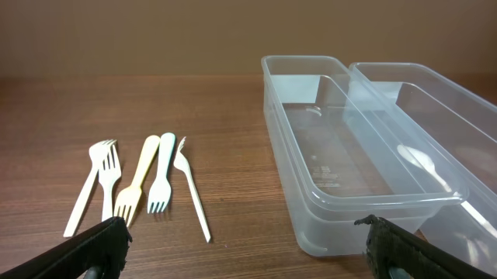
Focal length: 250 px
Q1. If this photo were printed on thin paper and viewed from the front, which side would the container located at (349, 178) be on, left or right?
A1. right

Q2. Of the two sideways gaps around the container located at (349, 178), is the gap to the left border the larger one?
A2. yes

